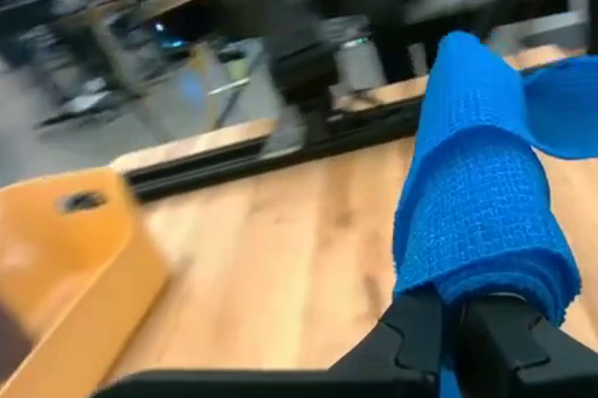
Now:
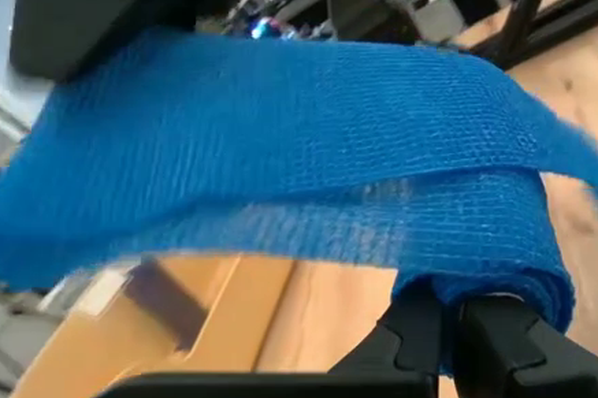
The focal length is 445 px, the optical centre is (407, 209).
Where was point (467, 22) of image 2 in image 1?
[387, 80]
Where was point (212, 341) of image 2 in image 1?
[35, 380]
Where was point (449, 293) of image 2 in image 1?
on the gripper
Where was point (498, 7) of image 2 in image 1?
[415, 74]
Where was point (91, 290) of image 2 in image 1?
out of view
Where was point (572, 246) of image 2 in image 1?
hidden
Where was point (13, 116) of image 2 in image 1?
out of view
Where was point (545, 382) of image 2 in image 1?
on the gripper
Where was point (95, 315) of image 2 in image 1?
out of view
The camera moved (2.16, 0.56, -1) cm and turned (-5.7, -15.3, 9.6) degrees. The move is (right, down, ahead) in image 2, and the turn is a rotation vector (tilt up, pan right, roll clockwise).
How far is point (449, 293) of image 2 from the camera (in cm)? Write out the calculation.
Same point in image 1: it moves with the camera, so can't triangulate
Depth by eye ≈ 8.7 cm
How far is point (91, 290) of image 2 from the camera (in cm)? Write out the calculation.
Same point in image 1: out of view, so can't triangulate
Depth by eye ≈ 43.5 cm
